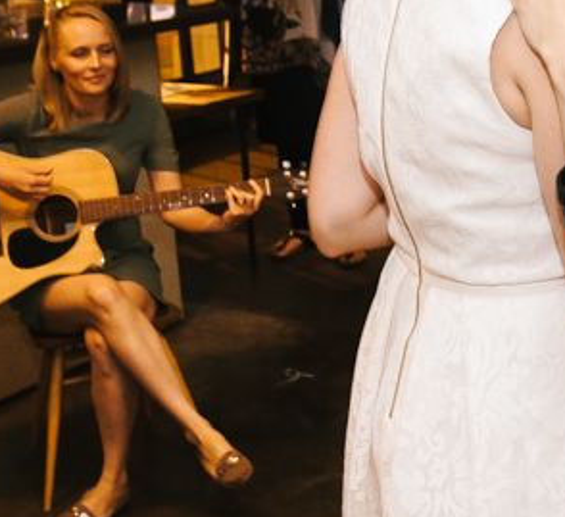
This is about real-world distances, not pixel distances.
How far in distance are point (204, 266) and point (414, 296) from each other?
4.02 meters

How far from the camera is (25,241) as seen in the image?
132 inches

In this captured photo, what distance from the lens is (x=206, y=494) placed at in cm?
352

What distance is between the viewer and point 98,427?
3785 mm

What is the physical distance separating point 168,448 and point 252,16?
2.05 meters

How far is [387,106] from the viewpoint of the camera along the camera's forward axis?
135 centimetres

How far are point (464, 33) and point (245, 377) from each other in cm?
309

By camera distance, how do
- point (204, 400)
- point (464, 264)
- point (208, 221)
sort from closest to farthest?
point (464, 264) → point (208, 221) → point (204, 400)

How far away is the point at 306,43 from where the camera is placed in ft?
16.9

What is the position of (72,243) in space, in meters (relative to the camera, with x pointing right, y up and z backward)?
(-0.53, 0.04, -3.35)

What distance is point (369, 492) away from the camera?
5.07 ft

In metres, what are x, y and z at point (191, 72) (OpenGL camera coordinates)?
(-0.59, 1.21, -8.42)

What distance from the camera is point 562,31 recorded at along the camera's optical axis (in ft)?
3.54

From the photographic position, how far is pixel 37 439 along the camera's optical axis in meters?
3.89

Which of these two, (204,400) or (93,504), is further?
(204,400)

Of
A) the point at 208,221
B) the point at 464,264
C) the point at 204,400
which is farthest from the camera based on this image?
the point at 204,400

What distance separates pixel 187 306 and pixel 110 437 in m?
1.56

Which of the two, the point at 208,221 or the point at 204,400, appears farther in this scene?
the point at 204,400

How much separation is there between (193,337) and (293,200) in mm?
1530

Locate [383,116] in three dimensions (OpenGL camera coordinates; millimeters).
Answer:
(105, 148, -1359)

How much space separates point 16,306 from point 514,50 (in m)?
2.41

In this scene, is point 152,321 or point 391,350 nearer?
point 391,350

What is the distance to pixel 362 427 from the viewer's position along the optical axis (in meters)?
1.53
